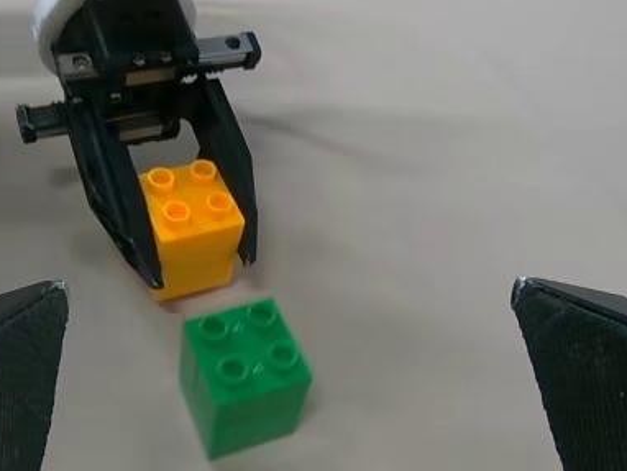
distance camera pixel (130,246)
(in centimetres) Number only.
22
What's the difference between how far pixel (105,329) is and how far pixel (7,430) is from the camera in centimetres? Number only.
15
Find the depth of pixel (320,156). (in centimetres) Number only.
30
